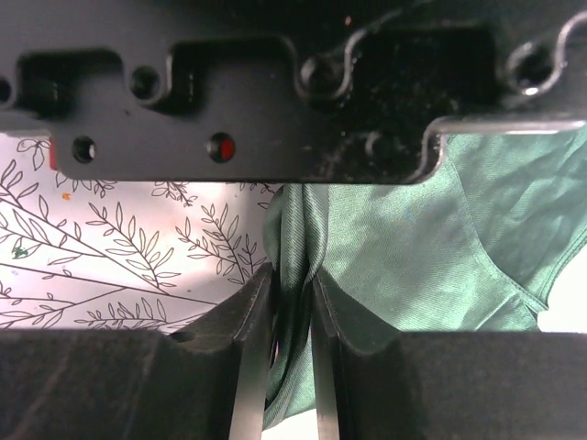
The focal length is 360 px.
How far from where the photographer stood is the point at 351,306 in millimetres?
96

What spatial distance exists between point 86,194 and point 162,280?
4.0 cm

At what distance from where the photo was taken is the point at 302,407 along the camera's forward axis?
187 millimetres

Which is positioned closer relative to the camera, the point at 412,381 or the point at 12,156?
the point at 412,381

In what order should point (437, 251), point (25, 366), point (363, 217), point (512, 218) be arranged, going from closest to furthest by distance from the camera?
point (25, 366) < point (363, 217) < point (437, 251) < point (512, 218)

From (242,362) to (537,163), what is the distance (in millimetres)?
248

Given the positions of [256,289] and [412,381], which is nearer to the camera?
[412,381]

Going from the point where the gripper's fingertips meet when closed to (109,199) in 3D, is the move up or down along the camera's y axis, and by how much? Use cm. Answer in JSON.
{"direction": "up", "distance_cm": 2.7}

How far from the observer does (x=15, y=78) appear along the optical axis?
45 millimetres

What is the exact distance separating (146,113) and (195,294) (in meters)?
0.106

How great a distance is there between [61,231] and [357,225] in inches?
4.67

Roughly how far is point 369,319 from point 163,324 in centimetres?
8.7

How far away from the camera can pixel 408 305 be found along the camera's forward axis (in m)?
0.206

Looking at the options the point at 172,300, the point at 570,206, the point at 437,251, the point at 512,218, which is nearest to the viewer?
the point at 172,300

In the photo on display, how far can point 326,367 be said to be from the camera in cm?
7.6

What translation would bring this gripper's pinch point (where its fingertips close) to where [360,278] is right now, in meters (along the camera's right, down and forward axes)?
(0.035, 0.008, 0.034)

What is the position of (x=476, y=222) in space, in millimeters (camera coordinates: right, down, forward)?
(111, -1, 219)

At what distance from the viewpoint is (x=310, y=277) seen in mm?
133

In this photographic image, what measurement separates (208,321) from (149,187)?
57 mm

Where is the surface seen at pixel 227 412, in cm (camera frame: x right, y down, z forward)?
(-1.2, 3.3, 6.2)

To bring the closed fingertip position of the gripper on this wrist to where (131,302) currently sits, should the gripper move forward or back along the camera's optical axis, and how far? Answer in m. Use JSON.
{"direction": "back", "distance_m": 0.019}

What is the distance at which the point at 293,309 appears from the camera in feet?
0.450

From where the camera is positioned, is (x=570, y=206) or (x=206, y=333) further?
(x=570, y=206)

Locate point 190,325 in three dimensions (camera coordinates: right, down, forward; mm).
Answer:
(-24, 24, 84)

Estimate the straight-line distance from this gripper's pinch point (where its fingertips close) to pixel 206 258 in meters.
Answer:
0.034

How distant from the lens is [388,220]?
181 millimetres

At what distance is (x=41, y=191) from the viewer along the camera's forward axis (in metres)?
0.106
